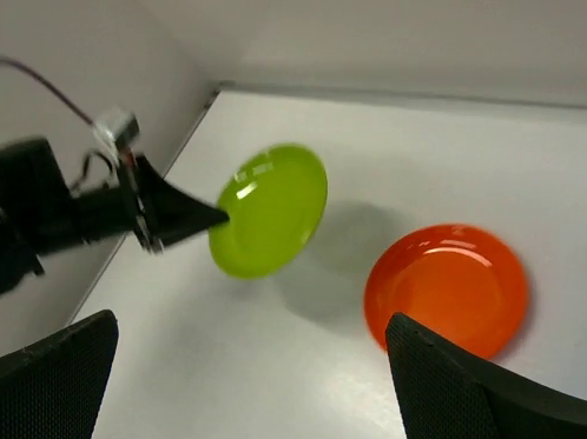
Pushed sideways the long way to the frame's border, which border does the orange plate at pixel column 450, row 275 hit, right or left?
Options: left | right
left
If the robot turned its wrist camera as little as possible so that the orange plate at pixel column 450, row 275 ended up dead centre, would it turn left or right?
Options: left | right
right
